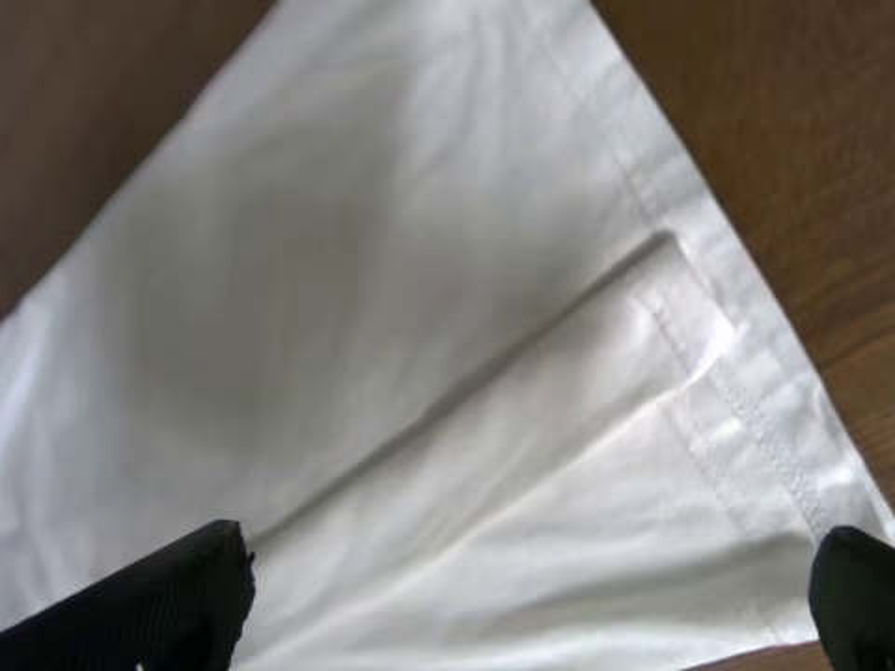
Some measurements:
- How far apart are the jaw tips and the white cloth at <401, 336>? Tell me briefly.
- Estimated at 15.7 centimeters.
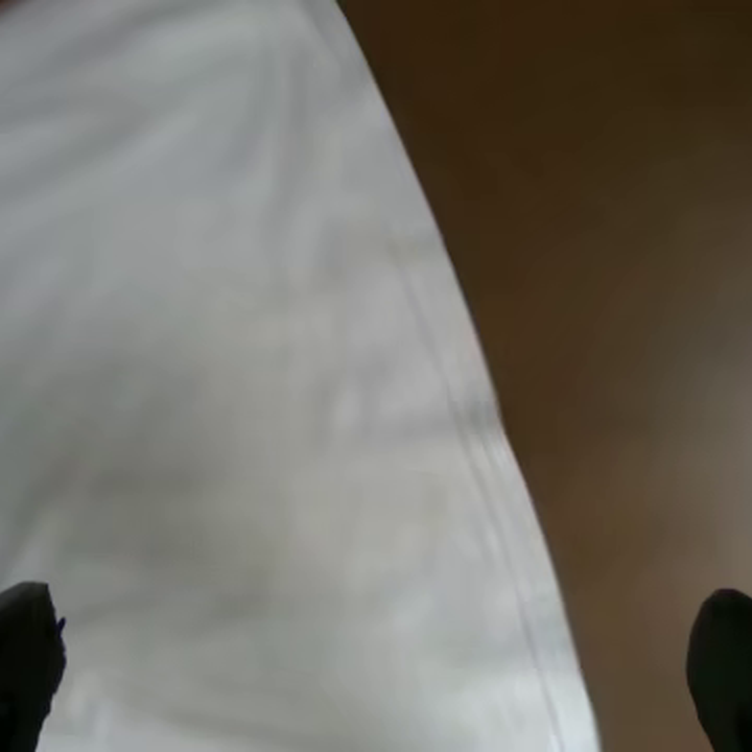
- How far apart are the jaw tips and the white cloth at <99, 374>? Tell me briefly.
- Estimated at 27.8 centimeters.
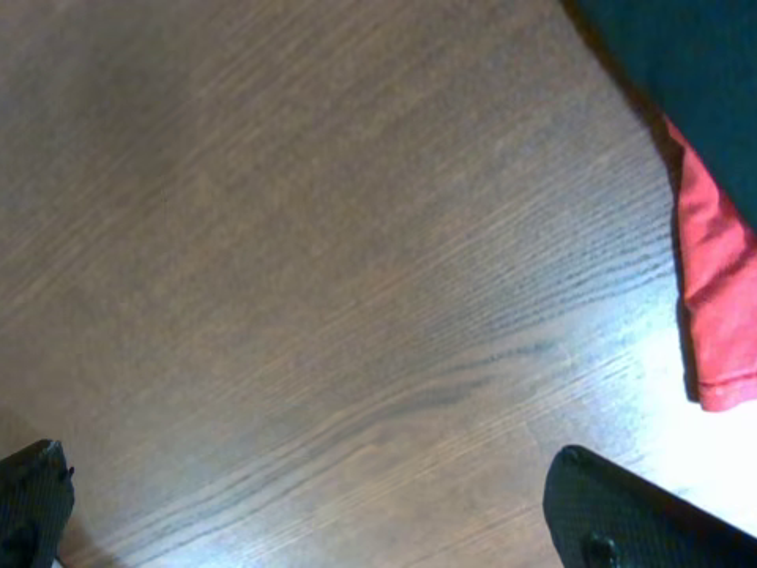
- How far apart are the jaw tips and the cloth at <716, 56>? Tell me briefly.
- Estimated at 23.2 centimeters.
